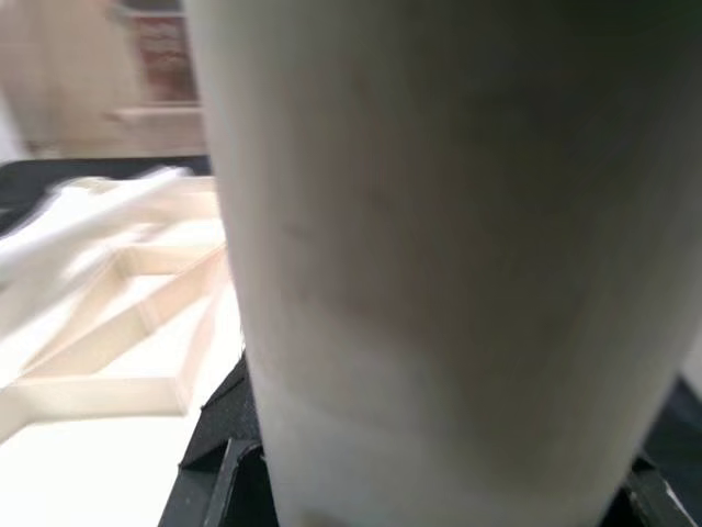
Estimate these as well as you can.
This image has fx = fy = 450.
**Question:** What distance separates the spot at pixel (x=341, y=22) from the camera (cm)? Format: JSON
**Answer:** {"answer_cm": 3.8}

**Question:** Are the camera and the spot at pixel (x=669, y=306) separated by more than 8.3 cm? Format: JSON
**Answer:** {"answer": false}

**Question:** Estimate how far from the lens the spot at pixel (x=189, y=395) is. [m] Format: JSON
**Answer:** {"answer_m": 0.267}

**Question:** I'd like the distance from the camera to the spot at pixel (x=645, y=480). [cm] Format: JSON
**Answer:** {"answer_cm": 6.1}

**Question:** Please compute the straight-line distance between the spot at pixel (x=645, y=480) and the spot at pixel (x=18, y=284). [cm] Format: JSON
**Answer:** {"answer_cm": 39.8}

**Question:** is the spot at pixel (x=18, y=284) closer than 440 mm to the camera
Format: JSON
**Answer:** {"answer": true}

